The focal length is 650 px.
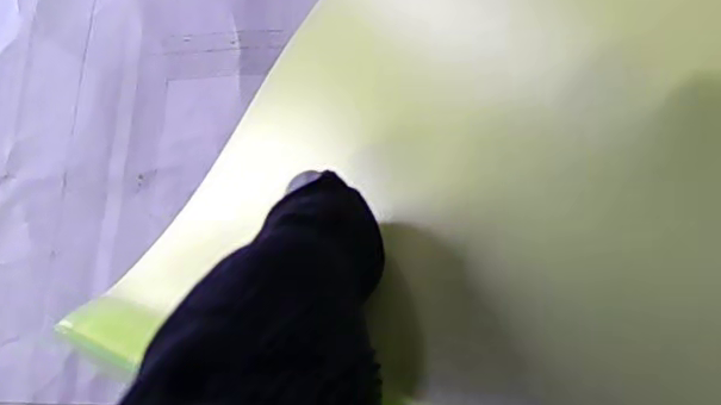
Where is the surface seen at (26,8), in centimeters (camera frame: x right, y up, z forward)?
(-38.4, 22.6, 77.0)

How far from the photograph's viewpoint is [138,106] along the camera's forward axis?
0.695 metres

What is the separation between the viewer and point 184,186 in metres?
0.662

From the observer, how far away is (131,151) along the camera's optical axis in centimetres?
68.5

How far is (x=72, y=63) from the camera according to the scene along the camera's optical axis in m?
0.732

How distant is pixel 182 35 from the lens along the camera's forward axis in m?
0.702

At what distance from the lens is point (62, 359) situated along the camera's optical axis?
2.160 ft

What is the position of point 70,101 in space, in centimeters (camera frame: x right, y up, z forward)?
(-30.8, 11.0, 72.0)

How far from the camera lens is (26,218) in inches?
27.67

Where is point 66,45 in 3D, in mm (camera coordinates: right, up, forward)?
(-325, 176, 740)

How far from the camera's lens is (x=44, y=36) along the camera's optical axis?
0.753 metres

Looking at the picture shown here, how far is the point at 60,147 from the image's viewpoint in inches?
28.00
